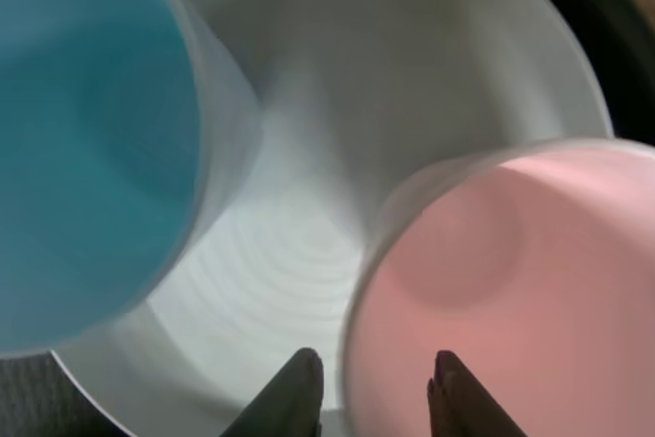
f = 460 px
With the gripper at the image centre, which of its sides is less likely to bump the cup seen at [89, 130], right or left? right
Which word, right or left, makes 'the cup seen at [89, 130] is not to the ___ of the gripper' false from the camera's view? left
